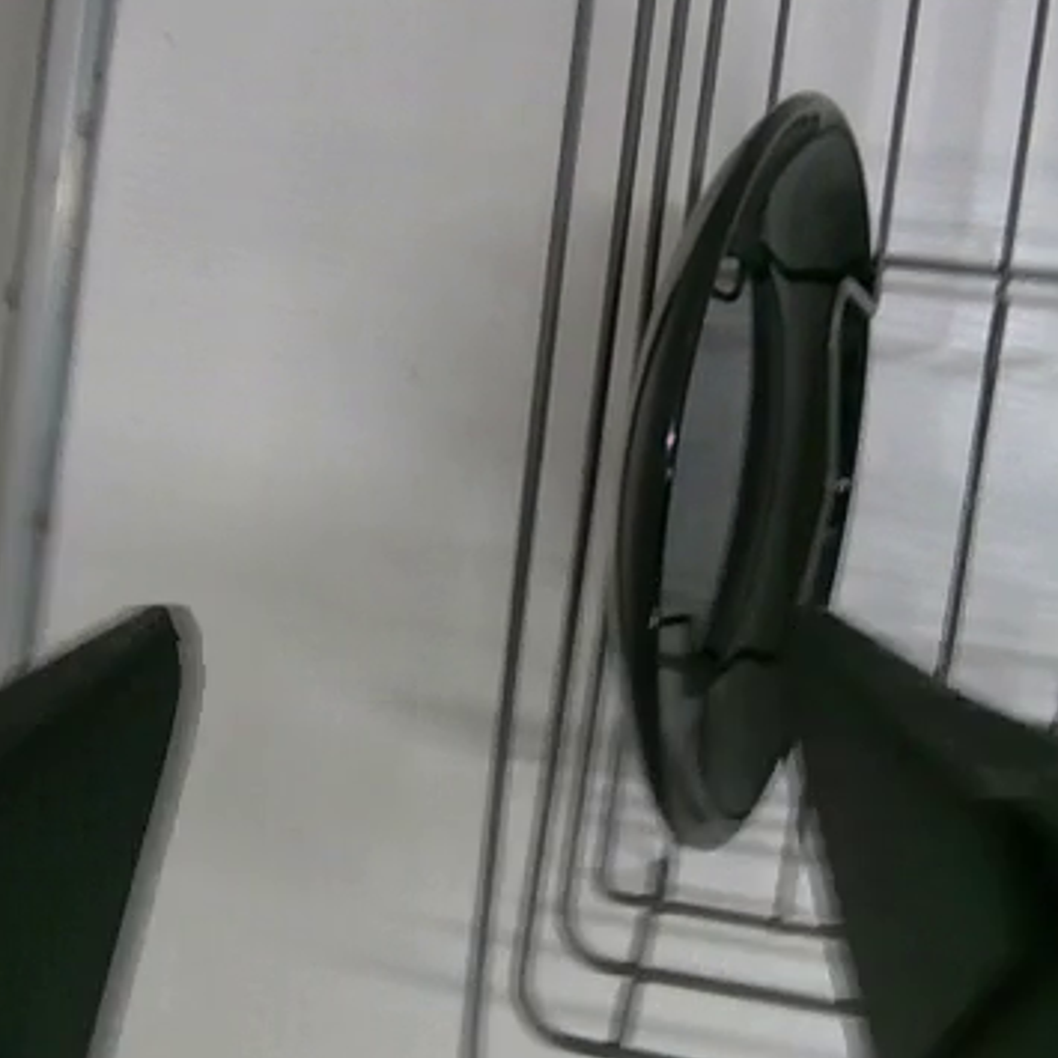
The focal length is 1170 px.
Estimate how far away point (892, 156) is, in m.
0.301
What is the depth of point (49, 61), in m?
0.346
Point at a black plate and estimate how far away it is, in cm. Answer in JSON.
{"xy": [734, 493], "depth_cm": 20.2}
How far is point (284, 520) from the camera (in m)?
0.334
